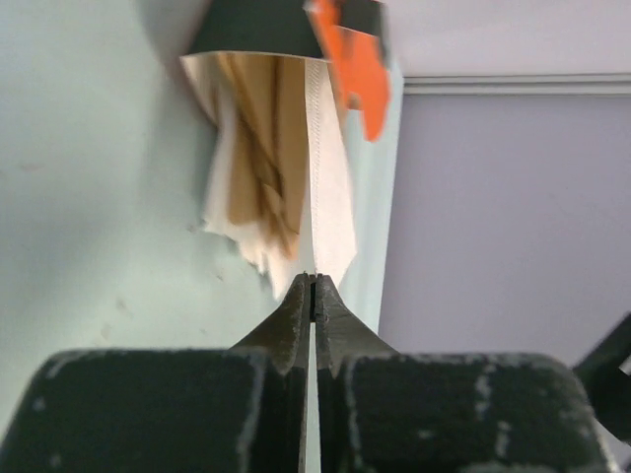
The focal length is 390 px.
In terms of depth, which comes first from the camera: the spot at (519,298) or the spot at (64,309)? the spot at (64,309)
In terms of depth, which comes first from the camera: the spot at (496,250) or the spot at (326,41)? the spot at (326,41)
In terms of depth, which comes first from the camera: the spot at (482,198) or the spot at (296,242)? the spot at (296,242)
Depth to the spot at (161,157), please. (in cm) approximately 15 centimetres
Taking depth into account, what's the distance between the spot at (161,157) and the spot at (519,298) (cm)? approximately 74 centimetres
